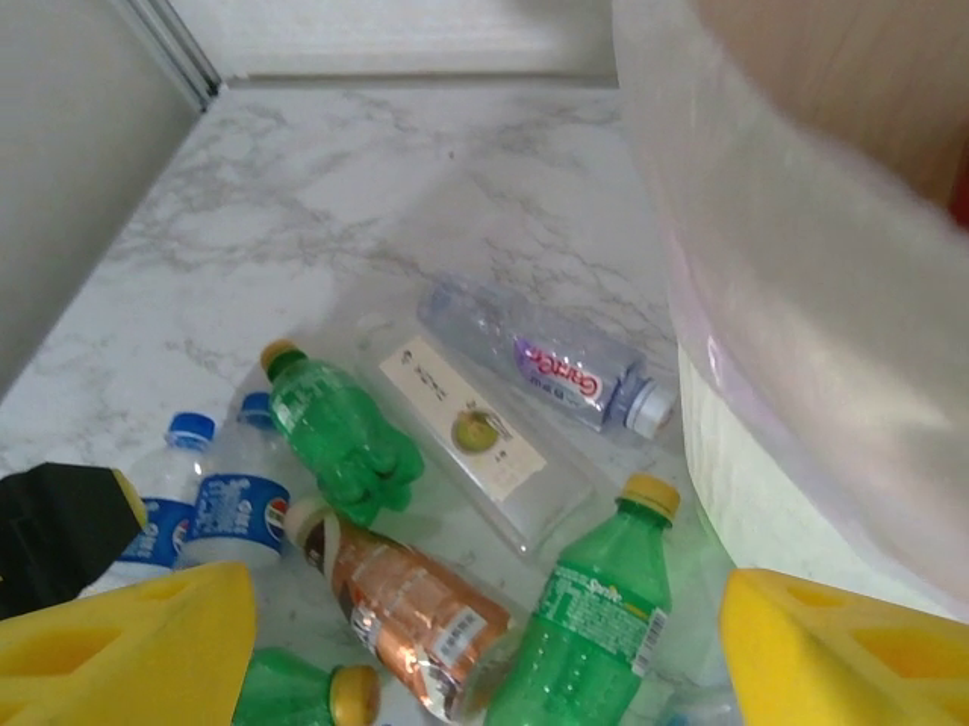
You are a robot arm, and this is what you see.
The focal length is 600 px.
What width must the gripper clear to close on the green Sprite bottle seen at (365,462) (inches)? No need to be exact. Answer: I'd put it at 2in.
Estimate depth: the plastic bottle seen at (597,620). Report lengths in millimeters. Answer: Its depth is about 275mm.
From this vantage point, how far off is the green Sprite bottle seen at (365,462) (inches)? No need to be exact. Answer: About 14in from the camera.
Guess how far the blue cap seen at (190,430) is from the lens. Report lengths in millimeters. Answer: Somewhere near 421mm.
